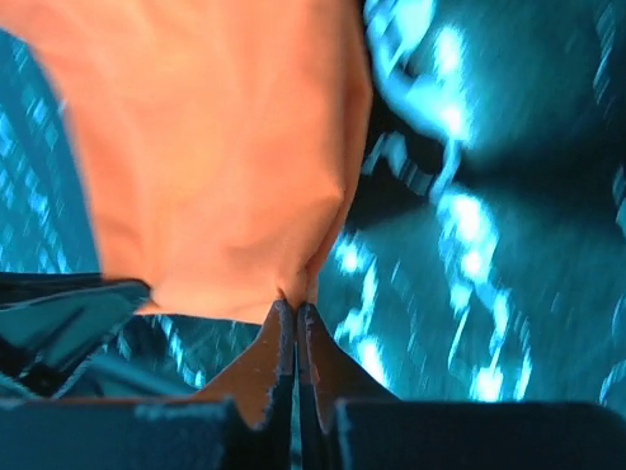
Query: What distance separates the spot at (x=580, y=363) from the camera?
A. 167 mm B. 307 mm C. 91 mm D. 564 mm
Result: A
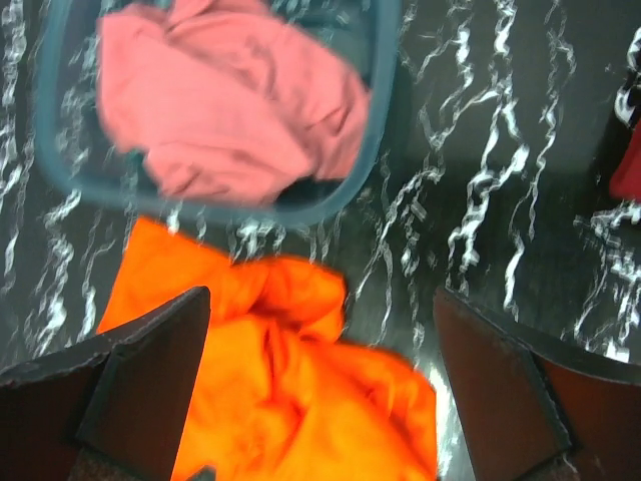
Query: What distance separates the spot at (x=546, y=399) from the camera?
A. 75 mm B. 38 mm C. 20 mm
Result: A
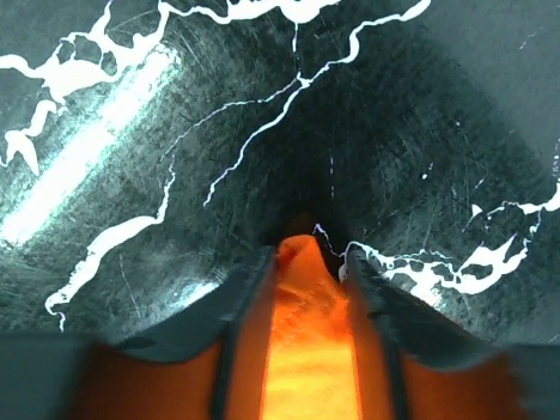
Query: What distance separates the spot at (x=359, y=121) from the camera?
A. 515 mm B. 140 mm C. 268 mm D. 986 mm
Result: B
